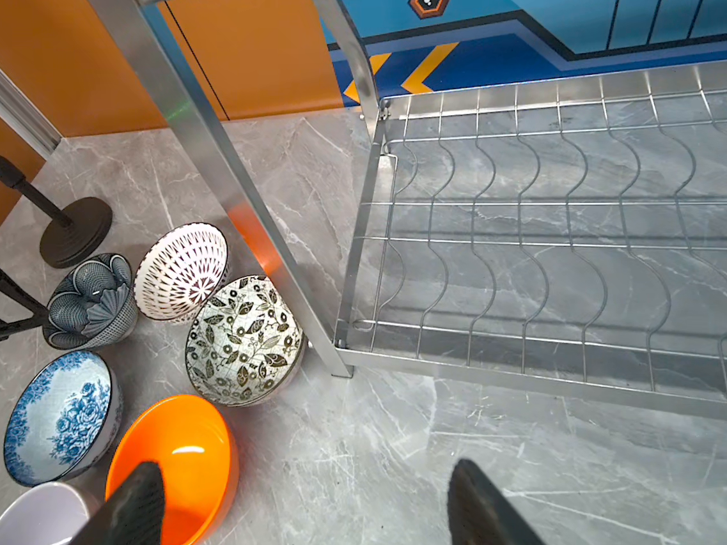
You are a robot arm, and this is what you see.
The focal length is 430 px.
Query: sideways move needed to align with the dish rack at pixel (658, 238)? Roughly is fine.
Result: 302 mm right, more or less.
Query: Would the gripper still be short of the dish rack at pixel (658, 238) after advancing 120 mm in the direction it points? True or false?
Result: true
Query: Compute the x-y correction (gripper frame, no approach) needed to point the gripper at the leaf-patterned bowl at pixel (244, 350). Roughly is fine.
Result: You'd move 64 mm left and 197 mm down.
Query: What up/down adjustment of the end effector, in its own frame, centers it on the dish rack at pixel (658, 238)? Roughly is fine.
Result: The TCP, moving up or down in the gripper frame to center on the dish rack at pixel (658, 238), needs to go 78 mm down.
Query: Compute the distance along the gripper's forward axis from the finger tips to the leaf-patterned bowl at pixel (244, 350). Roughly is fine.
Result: It's 276 mm.
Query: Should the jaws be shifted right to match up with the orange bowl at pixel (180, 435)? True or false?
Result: false
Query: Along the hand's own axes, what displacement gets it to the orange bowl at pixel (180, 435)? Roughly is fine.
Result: Shift 113 mm left, 227 mm down and 205 mm forward.
